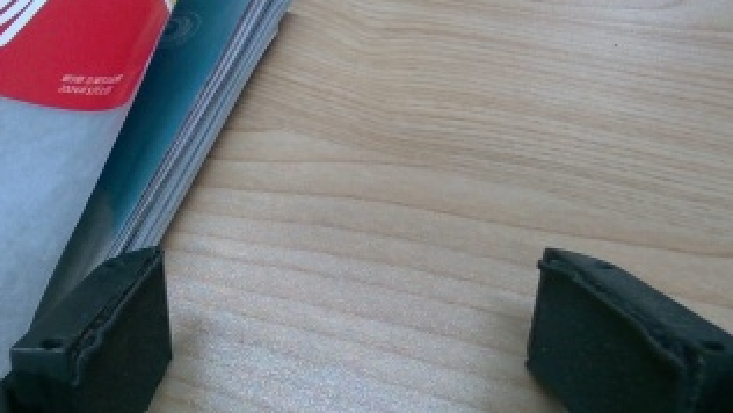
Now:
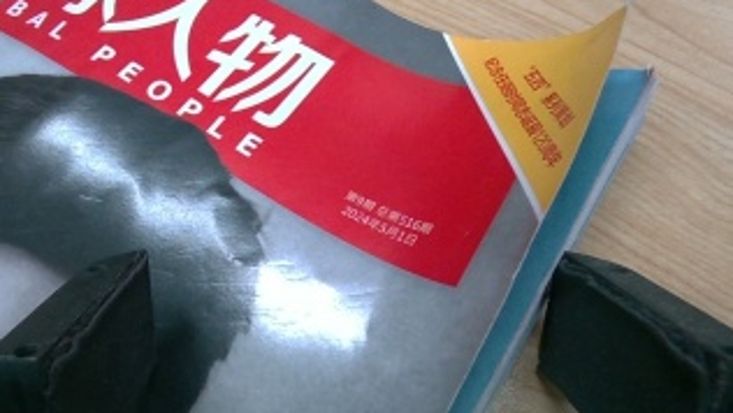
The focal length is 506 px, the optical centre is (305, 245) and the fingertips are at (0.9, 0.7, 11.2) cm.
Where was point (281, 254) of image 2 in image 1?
[6, 130]
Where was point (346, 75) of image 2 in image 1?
[61, 0]
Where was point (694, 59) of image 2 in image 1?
out of view
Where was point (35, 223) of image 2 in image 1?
out of view
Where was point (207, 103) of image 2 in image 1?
out of view
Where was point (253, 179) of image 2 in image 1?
out of view
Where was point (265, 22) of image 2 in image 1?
out of view
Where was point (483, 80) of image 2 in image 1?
out of view
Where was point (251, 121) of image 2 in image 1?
out of view
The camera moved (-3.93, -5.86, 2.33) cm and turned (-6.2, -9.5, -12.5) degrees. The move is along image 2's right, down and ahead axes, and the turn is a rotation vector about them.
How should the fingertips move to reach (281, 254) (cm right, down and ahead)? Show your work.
Same point in image 1: (6, 130)
Lens distortion: small
With the camera's turn undone = (6, 130) rotated by (6.2, 9.5, 12.5) degrees = (137, 31)
Disparity in y = 31 - 254 = -223 px
Pixels from centre = 31 - 245 = -214 px
Depth = (focal length · move down - pixels from centre · move ahead) / disparity = (506 · (-5.86) - (-214) · 2.33) / (-223) = (-2965.16 - (-498.62)) / (-223) = -2466.54 / (-223) = 11.1 cm
Right of the camera = (x - centre x) · depth / focal length = (281 - 305) · 11.1 / 506 = -0.5 cm
Down from the camera = (y - centre y) · depth / focal length = (254 - 245) · 11.1 / 506 = 0.2 cm
Offset = (right, down, depth) - fingertips = (-0.5, 0.2, 11.1) - (0.9, 0.7, 11.2) = (-1.4, -0.5, -0.1) cm
Would the fingertips close on that exact spot? yes
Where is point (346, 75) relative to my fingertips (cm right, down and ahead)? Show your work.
Same point in image 1: (61, 0)
Lens distortion: small
With the camera's turn undone = (61, 0) rotated by (6.2, 9.5, 12.5) degrees = (209, -95)
Disparity in y = -95 - 75 = -170 px
Pixels from centre = -95 - 245 = -340 px
Depth = (focal length · move down - pixels from centre · move ahead) / disparity = (506 · (-5.86) - (-340) · 2.33) / (-170) = (-2965.16 - (-792.2)) / (-170) = -2172.96 / (-170) = 12.8 cm
Right of the camera = (x - centre x) · depth / focal length = (346 - 305) · 12.8 / 506 = 1.0 cm
Down from the camera = (y - centre y) · depth / focal length = (75 - 245) · 12.8 / 506 = -4.3 cm
Offset = (right, down, depth) - fingertips = (1.0, -4.3, 12.8) - (0.9, 0.7, 11.2) = (0.1, -5.0, 1.6) cm
Would the fingertips close on that exact spot? no
